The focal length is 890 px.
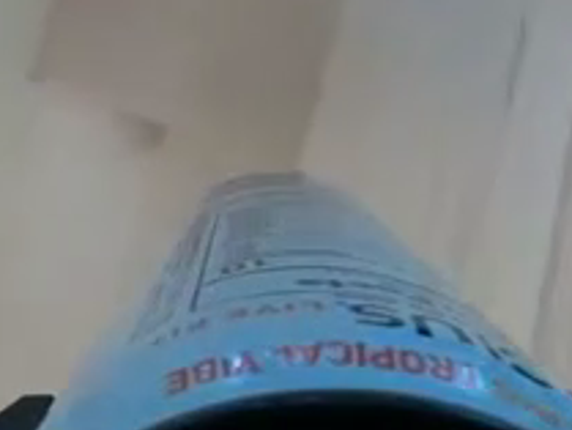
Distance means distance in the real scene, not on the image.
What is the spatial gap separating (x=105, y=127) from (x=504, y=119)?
0.468 feet

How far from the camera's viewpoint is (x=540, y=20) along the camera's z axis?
1.130 feet

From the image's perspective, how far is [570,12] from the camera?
349 mm

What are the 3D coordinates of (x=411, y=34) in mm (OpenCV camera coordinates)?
(43, -63, 328)

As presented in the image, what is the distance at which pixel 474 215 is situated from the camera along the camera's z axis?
12.59 inches

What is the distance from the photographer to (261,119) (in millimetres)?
304

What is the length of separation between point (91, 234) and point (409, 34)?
134 mm

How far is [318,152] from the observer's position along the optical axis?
308mm

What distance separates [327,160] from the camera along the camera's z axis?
30.8 centimetres

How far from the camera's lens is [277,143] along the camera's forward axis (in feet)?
0.997

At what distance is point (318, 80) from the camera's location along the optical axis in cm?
31.3

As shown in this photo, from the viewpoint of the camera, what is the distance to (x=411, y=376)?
66 millimetres

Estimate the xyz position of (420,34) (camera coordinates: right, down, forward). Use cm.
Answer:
(4.6, -6.3, 32.8)

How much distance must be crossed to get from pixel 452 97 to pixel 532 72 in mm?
33

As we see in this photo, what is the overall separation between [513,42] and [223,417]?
0.299 metres

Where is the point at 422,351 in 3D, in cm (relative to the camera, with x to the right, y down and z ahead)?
(1.0, 1.1, 7.1)

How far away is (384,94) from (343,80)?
1.5cm
